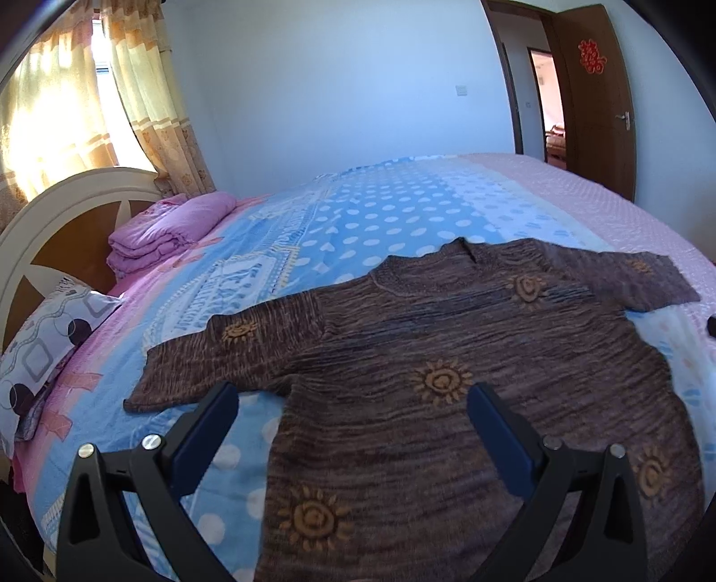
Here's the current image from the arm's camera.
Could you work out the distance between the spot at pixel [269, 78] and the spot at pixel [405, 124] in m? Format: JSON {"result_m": 1.158}
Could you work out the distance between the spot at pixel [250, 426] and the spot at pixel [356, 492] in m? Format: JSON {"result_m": 0.119}
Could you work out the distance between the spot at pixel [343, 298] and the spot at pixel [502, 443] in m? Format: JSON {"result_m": 0.305}
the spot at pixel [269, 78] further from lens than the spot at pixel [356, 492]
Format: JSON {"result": true}
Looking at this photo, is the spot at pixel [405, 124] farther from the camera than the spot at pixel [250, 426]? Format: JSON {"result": true}
